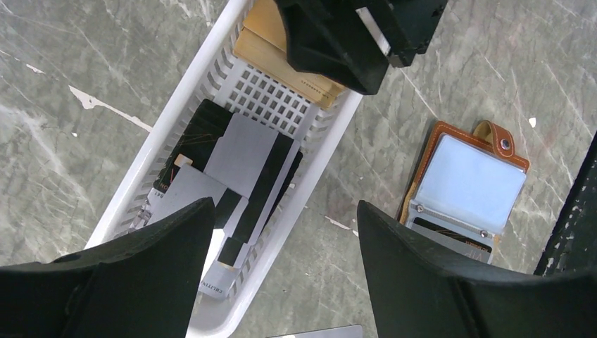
(1) Panning which way, right or left, would be sensible if you want the card holder @ [463, 193] centred in the shot?
Solution: right
(2) Is the card holder @ [463, 193]'s pixel x-coordinate greater than half the image width?
Solution: yes
